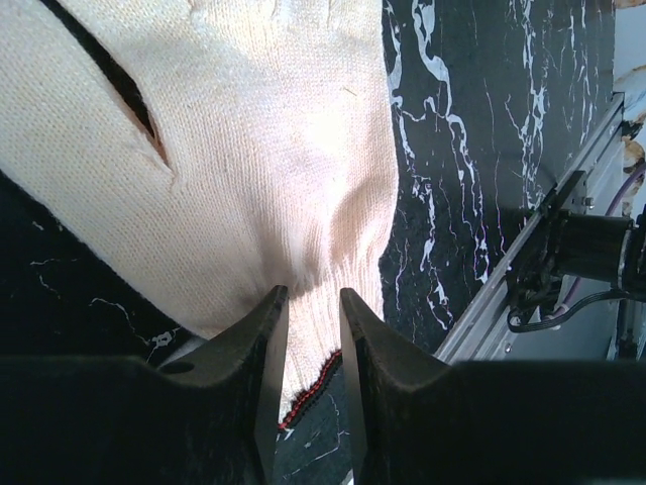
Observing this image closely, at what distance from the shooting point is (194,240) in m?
0.13

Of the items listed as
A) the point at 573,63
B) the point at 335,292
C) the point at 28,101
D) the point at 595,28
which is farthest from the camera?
the point at 595,28

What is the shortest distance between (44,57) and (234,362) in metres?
0.09

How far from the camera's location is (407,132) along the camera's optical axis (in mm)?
216

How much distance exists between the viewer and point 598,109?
1.537 ft

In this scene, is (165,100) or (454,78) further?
(454,78)

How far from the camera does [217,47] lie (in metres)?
0.12

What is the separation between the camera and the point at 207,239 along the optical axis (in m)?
0.13

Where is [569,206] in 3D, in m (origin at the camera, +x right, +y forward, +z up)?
(0.271, 0.418, 0.042)

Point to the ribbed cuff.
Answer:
(308,333)

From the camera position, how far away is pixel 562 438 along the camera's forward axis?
3.0cm

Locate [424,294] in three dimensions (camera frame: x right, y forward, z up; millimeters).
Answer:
(70, 255, -31)

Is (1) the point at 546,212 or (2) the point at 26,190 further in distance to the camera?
(1) the point at 546,212

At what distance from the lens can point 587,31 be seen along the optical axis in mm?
399

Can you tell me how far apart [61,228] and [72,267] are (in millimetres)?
12

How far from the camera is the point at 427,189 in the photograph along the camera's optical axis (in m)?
0.24

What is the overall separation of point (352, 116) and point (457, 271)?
0.16 m

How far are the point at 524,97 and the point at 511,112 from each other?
2.7 centimetres
